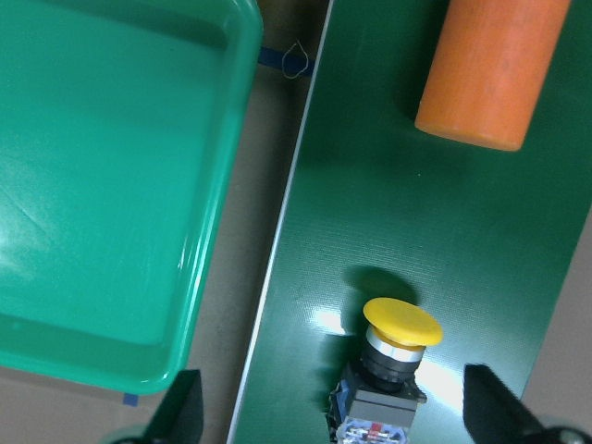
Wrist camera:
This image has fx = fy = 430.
Is pixel [333, 157] located more distant from the camera compared to pixel [2, 193]? Return a boolean.
Answer:
False
depth of pixel [303, 301]
(Unit: metres) Digits only.
Answer:
0.218
What is the depth value of pixel [58, 413]? (Unit: metres) Digits only.
Answer:
0.296
What's the z-distance of pixel [95, 418] from the camera? (Unit: metres) Digits only.
Answer:
0.298
